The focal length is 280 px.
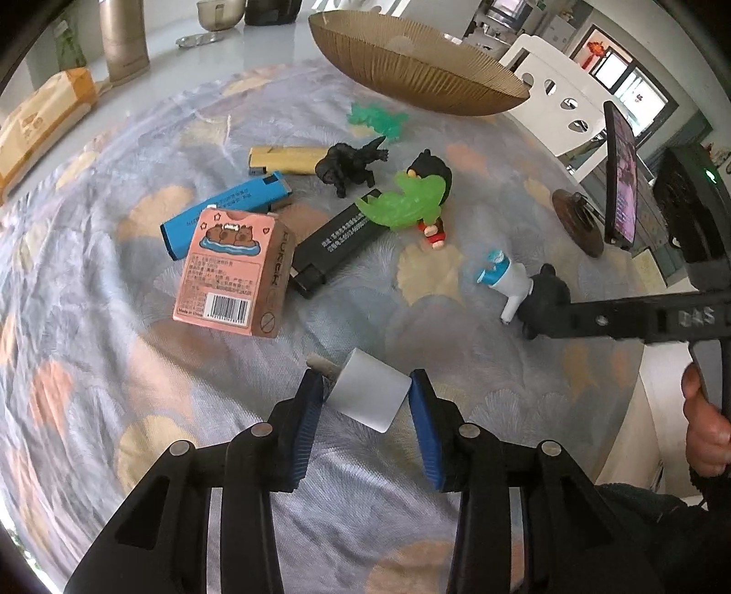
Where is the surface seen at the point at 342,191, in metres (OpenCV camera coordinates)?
(-0.013, -0.072, 0.167)

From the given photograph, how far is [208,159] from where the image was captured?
16.0 cm

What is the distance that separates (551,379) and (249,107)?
328 mm

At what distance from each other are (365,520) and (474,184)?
0.821 ft

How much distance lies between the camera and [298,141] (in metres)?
0.183

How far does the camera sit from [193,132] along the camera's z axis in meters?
0.166

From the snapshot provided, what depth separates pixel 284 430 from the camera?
7.7cm

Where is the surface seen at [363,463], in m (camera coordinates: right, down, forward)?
(0.000, 0.074, 0.118)

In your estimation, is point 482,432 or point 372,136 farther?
point 372,136

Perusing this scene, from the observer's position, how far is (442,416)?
0.283 feet

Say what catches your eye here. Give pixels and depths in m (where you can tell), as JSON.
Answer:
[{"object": "small grey-white block", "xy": [368, 396], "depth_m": 0.106}, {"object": "metal flask", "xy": [123, 36]}, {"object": "black-haired doll", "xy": [432, 171]}, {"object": "orange packet", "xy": [41, 119]}, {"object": "large tan ribbed bowl", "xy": [411, 68], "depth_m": 0.159}, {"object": "pink carton", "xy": [230, 270], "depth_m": 0.113}]

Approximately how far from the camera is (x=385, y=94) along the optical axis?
0.215 meters

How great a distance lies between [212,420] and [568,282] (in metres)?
0.278

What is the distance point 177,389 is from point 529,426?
0.660ft

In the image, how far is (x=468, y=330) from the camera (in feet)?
0.516

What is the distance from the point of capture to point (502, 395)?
0.483 ft

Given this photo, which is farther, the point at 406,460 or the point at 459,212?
the point at 459,212

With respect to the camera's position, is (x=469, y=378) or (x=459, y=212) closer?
(x=469, y=378)
